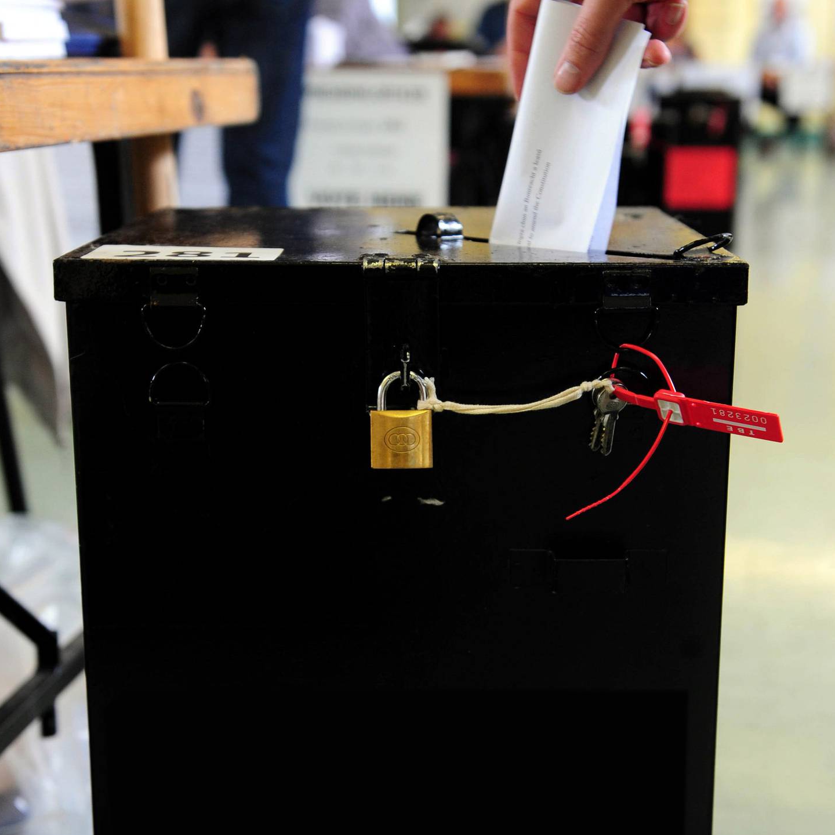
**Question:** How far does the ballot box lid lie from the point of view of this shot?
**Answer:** 113.0 centimeters

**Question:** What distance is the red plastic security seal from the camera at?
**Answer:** 98.0 centimeters

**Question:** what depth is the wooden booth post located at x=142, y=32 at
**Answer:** 145.8 centimeters

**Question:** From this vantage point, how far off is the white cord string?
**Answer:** 102.8 centimeters

